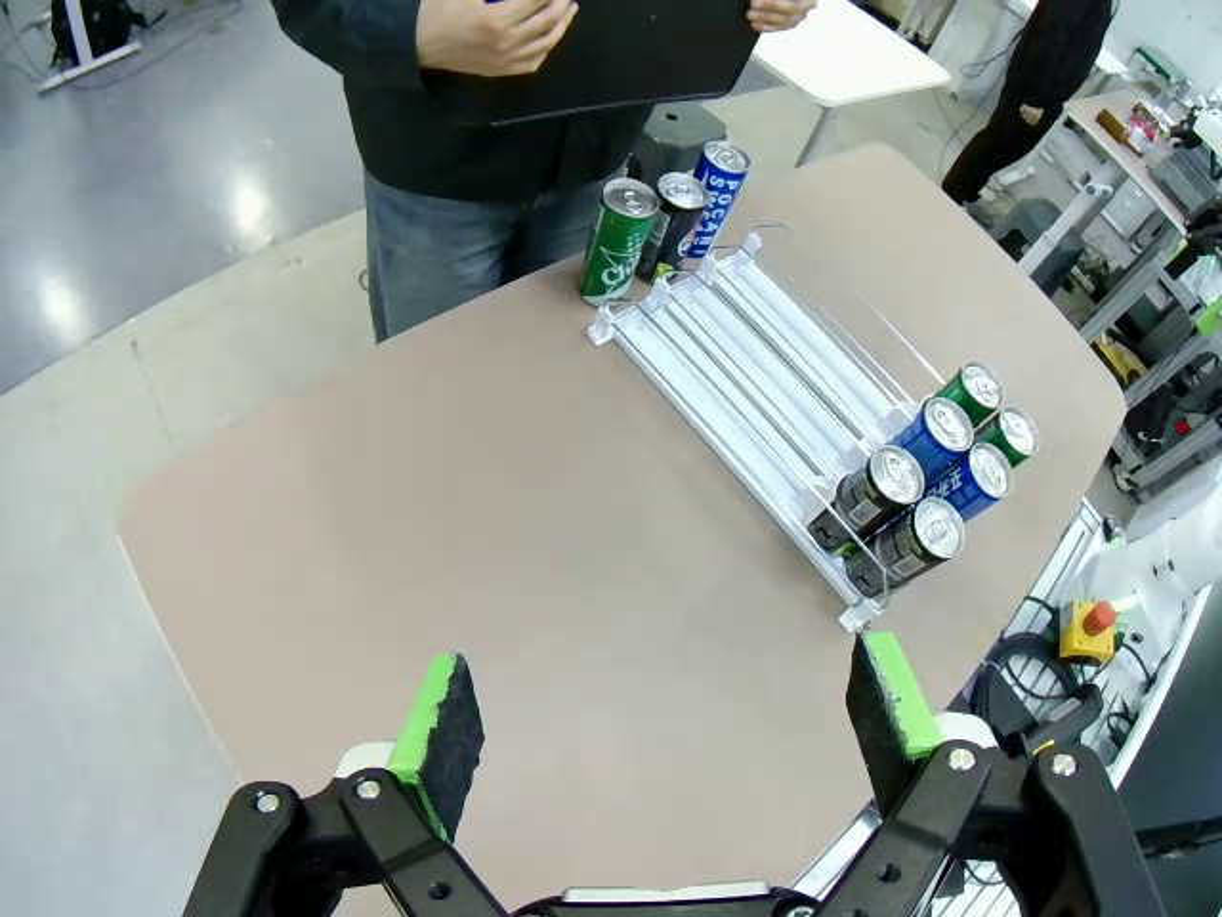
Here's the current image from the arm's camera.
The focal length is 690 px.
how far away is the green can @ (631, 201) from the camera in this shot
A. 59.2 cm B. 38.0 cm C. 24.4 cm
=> A.
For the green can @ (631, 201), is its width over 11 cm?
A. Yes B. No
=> B.
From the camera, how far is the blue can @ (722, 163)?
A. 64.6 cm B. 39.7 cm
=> A.
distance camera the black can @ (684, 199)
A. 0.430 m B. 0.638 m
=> B.
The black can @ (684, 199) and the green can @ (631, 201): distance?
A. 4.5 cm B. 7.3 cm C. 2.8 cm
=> B.
